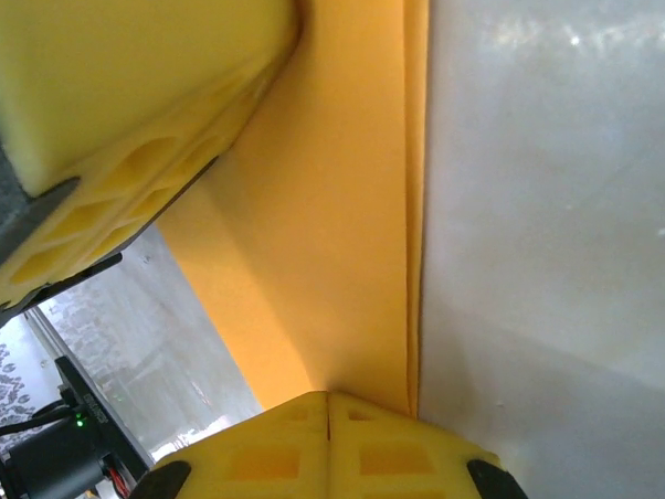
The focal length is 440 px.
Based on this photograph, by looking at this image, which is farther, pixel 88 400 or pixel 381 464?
pixel 88 400

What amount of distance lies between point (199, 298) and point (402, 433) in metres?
0.070

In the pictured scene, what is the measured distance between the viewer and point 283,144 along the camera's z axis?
0.234 feet

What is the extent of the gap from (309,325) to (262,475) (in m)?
0.030

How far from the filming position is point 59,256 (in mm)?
59

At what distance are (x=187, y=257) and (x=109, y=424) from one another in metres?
0.307

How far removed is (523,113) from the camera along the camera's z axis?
4.7cm

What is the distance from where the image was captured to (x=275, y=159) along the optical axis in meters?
0.074

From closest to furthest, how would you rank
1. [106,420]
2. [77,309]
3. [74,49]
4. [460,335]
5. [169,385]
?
[74,49] → [460,335] → [169,385] → [77,309] → [106,420]

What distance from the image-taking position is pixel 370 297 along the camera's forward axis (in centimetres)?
7.2

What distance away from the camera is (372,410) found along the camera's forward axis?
8.0cm

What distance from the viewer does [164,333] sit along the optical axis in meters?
0.164

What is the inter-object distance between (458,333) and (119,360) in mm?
229

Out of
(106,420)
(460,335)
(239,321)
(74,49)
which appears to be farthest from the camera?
(106,420)

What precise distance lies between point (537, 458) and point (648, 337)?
0.085ft

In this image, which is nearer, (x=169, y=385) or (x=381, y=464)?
(x=381, y=464)

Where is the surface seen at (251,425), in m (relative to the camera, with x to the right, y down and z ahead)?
(-0.014, 0.031, 0.075)

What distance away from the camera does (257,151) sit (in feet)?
0.251

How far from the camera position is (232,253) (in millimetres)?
97

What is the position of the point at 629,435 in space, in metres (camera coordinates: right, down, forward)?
(0.035, 0.022, 0.051)

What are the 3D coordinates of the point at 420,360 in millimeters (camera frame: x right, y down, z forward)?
(14, 18, 71)

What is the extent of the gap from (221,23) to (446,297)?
0.046 metres
